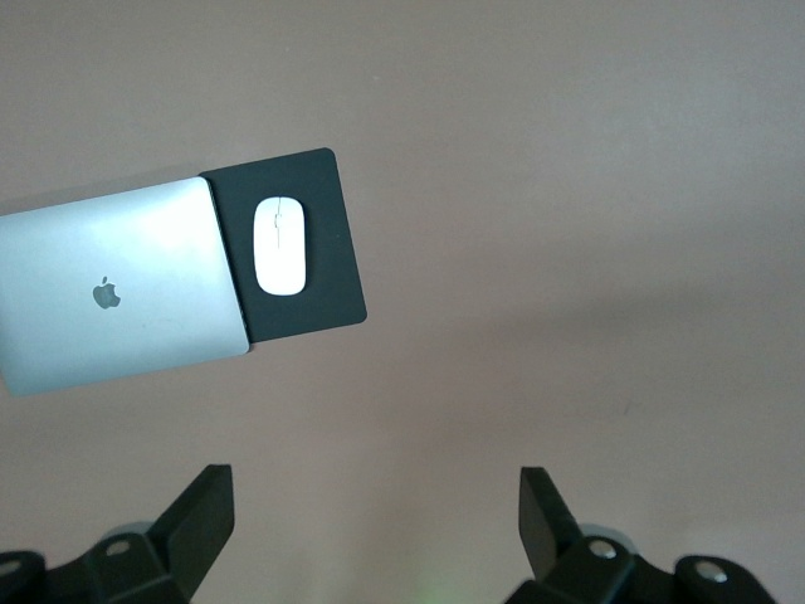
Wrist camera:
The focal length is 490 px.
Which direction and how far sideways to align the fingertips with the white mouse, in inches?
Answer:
Left: 5.3 in.
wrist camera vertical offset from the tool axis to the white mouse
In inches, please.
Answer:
Up: 2.9 in.
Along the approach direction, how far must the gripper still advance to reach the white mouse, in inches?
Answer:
15.9 in.
